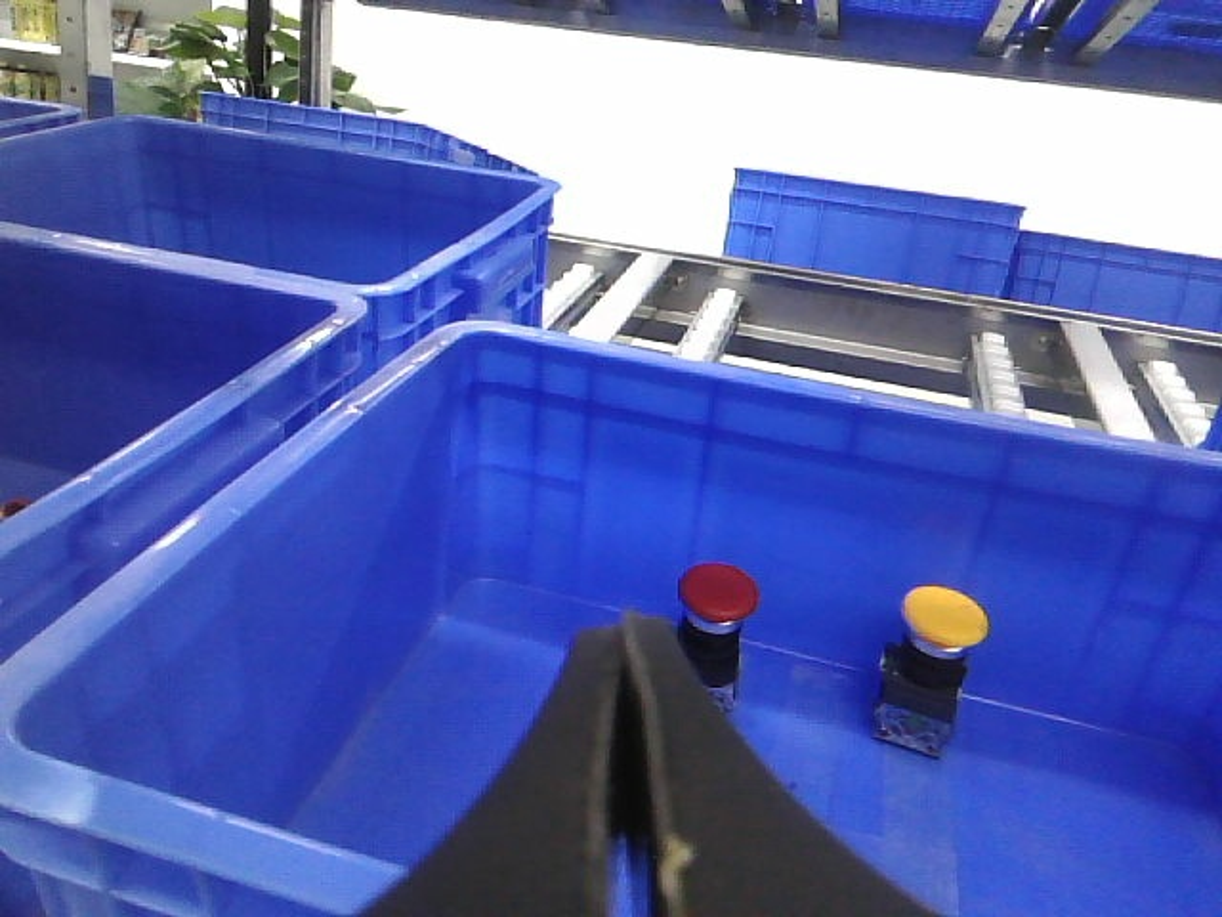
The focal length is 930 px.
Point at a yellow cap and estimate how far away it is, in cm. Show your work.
Location: (944, 616)
Edge pixels: (904, 616), (986, 616)
Size in pixels = 986 − 904 = 82 px
True size ≈ 3.7 cm
Distance from the camera = focal length × true size ÷ size in pixels = 930 × 3.7 ÷ 82 = 42.0 cm
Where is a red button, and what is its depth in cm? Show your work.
Location: (718, 593)
Edge pixels: (680, 592), (758, 592)
Size in pixels = 758 − 680 = 78 px
True size ≈ 3.7 cm
Distance from the camera = focal length × true size ÷ size in pixels = 930 × 3.7 ÷ 78 = 44.1 cm
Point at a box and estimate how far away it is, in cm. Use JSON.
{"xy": [273, 711], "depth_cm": 35.6}
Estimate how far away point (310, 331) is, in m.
0.45
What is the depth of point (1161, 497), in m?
0.41
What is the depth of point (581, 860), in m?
0.07
